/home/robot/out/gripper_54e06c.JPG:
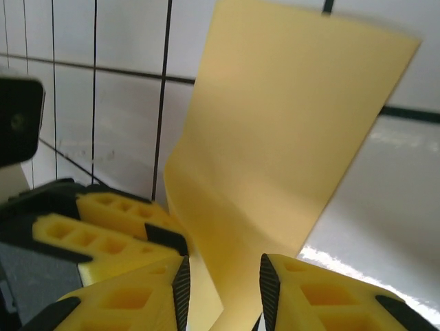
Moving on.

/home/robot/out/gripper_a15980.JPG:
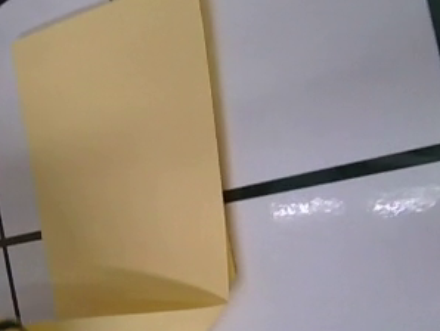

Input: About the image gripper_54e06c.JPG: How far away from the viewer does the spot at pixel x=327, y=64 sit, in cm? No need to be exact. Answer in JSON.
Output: {"result_cm": 11}
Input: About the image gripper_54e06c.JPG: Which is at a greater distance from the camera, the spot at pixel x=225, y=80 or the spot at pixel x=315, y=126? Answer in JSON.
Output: {"result": "spot at pixel x=225, y=80"}
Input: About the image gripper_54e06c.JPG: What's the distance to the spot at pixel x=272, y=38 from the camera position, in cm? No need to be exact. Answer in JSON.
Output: {"result_cm": 12}
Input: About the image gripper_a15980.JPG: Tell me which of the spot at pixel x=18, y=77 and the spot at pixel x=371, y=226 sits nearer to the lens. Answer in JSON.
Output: {"result": "spot at pixel x=371, y=226"}
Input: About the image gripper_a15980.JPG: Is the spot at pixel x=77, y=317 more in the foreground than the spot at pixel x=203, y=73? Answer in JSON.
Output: {"result": false}
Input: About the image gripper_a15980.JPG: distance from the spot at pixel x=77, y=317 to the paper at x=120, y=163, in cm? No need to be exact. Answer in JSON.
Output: {"result_cm": 7}
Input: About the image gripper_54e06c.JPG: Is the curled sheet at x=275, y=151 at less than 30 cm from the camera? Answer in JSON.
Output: {"result": true}
